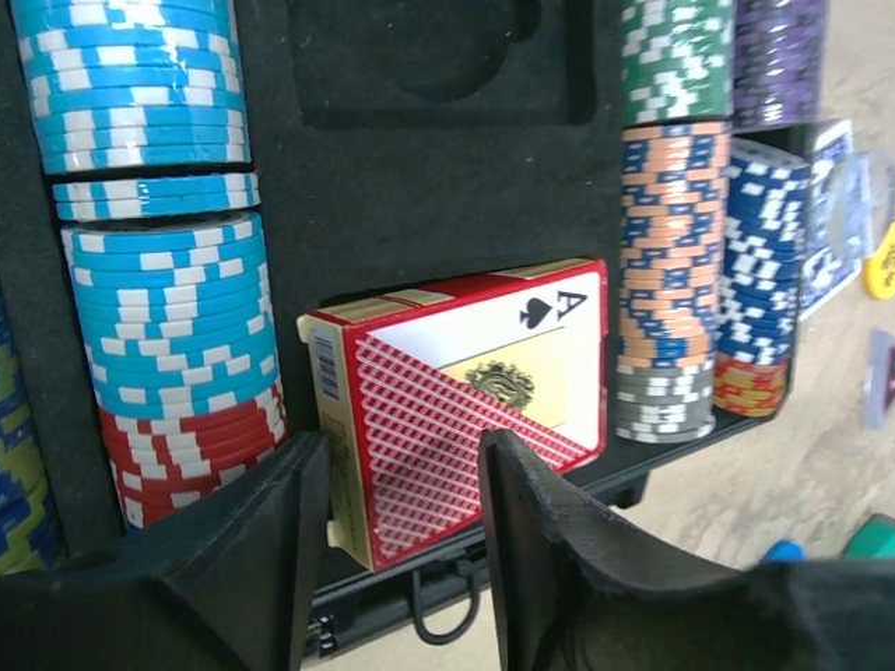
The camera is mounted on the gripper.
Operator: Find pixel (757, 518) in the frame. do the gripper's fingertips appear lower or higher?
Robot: higher
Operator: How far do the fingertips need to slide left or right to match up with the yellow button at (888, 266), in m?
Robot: 0.298 m right
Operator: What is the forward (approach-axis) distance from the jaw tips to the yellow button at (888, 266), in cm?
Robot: ~21.2 cm
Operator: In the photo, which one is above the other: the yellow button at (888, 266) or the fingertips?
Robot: the yellow button at (888, 266)
